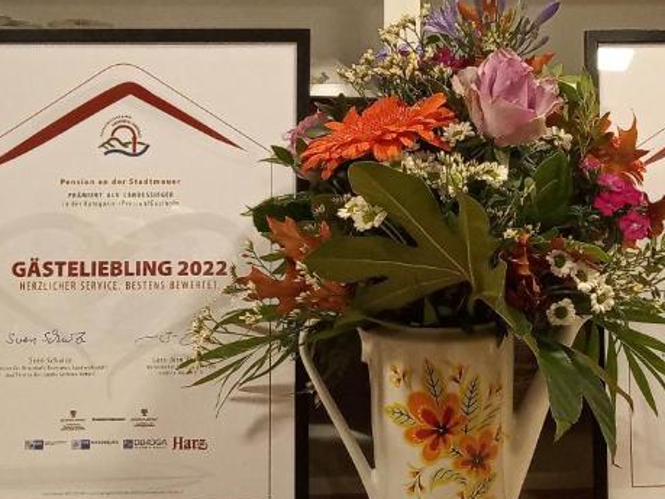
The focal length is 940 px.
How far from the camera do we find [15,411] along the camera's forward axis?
3.17 feet

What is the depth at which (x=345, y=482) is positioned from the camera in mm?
1048

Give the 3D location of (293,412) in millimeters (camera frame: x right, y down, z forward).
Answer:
(-36, 159, 943)

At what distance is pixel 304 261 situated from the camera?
744 mm

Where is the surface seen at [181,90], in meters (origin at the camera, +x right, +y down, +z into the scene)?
(-0.15, -0.16, 0.98)

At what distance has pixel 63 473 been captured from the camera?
0.96 m

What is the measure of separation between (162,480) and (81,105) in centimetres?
38

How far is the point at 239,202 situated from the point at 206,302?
0.34 feet

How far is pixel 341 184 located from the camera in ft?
2.67

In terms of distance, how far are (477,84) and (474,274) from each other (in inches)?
6.1

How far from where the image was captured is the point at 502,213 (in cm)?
75

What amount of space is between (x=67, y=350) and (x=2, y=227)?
0.46ft

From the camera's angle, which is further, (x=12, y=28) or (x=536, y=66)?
(x=12, y=28)

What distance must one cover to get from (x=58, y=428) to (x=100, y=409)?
4 centimetres

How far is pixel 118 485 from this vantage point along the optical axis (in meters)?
0.95

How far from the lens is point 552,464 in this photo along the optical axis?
103 cm

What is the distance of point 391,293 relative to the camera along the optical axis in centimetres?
75

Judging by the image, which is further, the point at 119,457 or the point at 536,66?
the point at 119,457

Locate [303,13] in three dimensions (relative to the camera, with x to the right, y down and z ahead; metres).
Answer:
(-0.04, -0.31, 1.23)

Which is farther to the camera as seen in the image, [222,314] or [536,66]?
[222,314]

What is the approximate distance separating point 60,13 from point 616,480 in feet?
2.93
